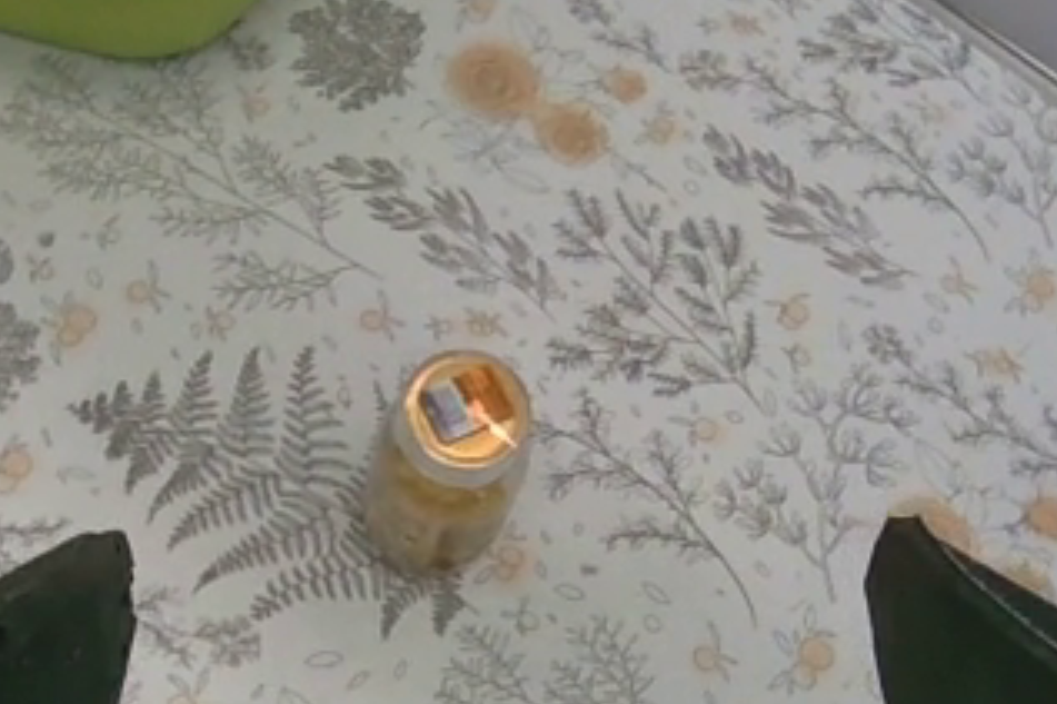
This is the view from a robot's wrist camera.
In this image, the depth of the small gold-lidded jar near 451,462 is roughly 15 in.
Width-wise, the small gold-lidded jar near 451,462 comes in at 2 in.
